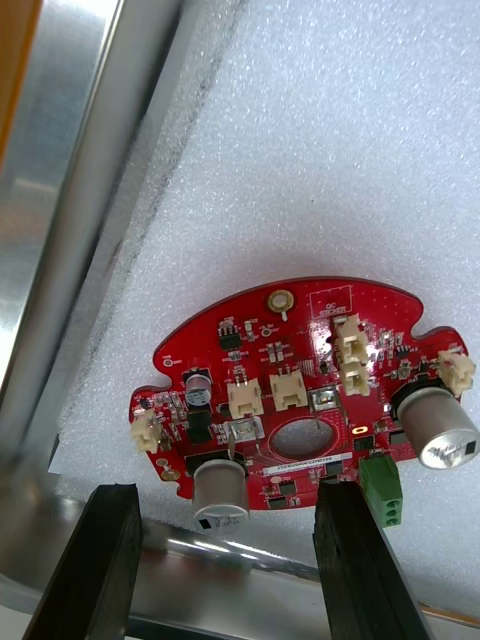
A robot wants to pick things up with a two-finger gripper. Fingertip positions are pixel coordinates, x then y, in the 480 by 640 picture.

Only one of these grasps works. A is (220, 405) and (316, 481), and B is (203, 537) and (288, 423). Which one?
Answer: B

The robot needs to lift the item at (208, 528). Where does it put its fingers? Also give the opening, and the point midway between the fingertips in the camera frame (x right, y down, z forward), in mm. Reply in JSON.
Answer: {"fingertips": [[155, 488], [283, 477]], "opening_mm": 38, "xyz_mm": [-3, 52, 117]}

